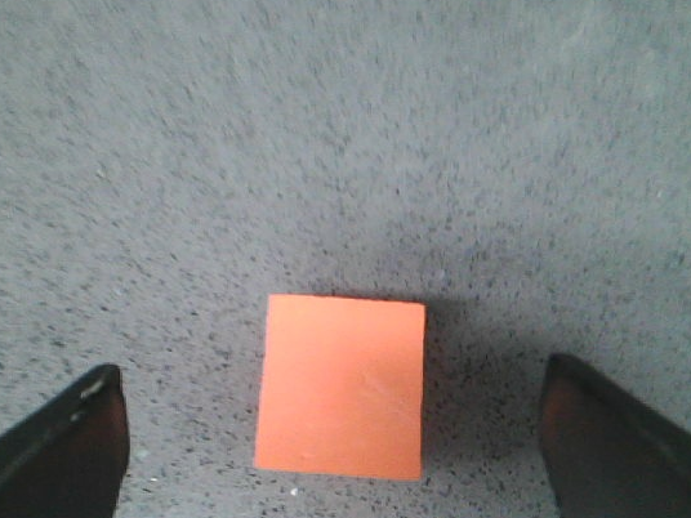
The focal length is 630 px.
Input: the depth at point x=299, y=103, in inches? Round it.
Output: Around 13in
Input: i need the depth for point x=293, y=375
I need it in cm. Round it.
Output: Around 23cm
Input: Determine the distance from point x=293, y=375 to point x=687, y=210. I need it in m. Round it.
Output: Around 0.23m
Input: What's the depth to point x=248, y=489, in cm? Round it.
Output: Around 28cm
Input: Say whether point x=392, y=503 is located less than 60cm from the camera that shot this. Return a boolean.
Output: True
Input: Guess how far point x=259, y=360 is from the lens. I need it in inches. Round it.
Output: Around 12in
